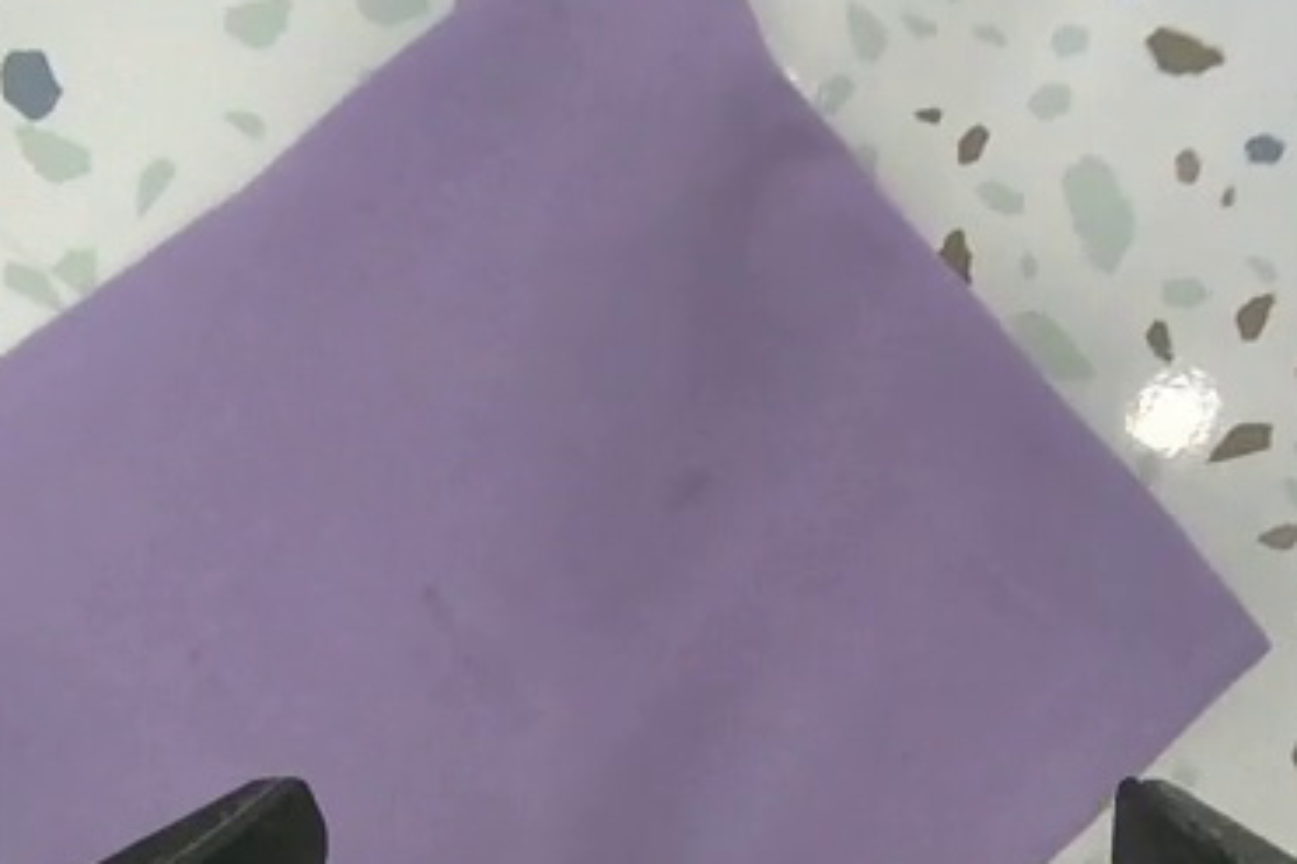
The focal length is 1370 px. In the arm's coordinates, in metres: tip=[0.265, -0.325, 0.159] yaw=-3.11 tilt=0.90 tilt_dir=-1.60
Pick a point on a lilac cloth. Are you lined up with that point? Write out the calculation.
Lilac cloth: at (547, 480)
Going straight down, the gripper lands at: (683, 731)
Error right in the picture ≈ -0.031 m
Error up in the picture ≈ 0.056 m
Picture right, in the arm's axes = (cos(yaw), sin(yaw)) = (cos(-3.11), sin(-3.11)) = (-1.000, -0.032)
Picture up, in the arm's axes = (-sin(yaw), cos(yaw)) = (0.032, -1.000)
Move = error right × picture right + error up × picture up = -0.031 × (-1.000, -0.032) + 0.056 × (0.032, -1.000) = (0.033, -0.055) m
Target = tip + move = (0.265, -0.325) + (0.033, -0.055) = (0.298, -0.380) m
Distance to move = √(0.033² + (-0.055)²) = 0.064 m
Lined up (within 0.02 m)? 0.064 ≥ 0.02, so no
